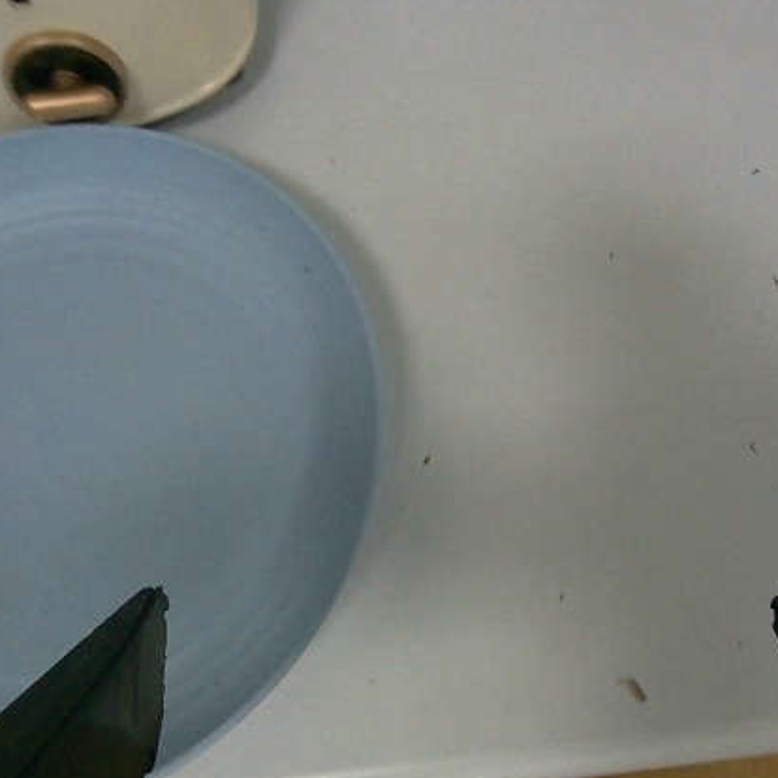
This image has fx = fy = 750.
Input: Would the gripper still be short of the blue plate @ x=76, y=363 after advancing 8 cm in the direction it points?
Output: yes
Input: In the photo, does the blue plate appear to the left of the hand?
Output: yes
